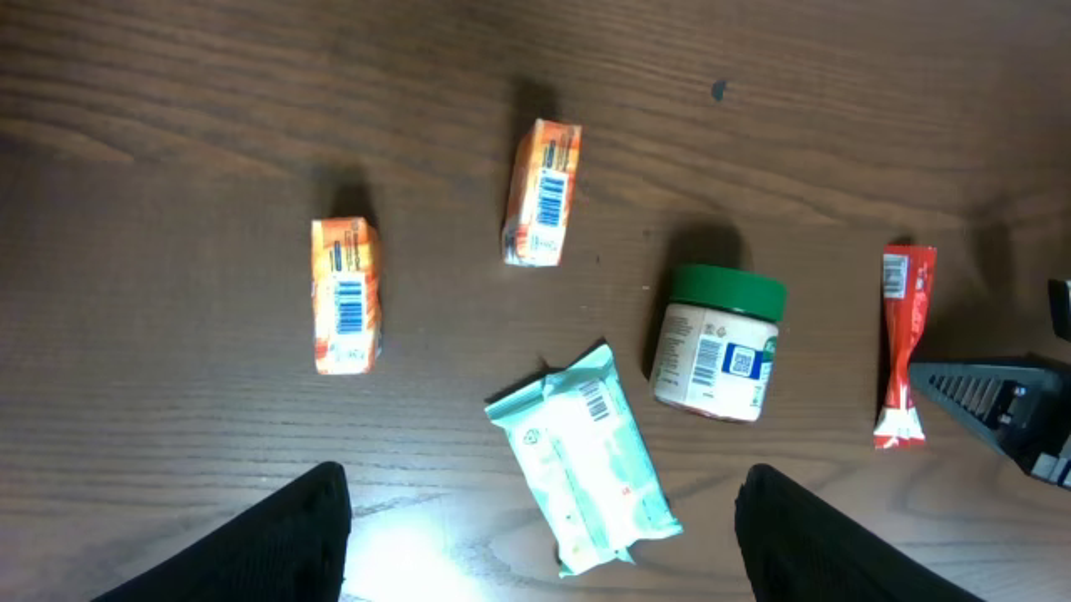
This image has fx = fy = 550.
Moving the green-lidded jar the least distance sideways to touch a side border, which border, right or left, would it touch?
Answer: right
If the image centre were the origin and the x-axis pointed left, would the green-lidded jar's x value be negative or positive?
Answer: negative
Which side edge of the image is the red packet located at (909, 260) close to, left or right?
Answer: right
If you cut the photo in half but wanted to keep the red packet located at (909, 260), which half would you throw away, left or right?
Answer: left
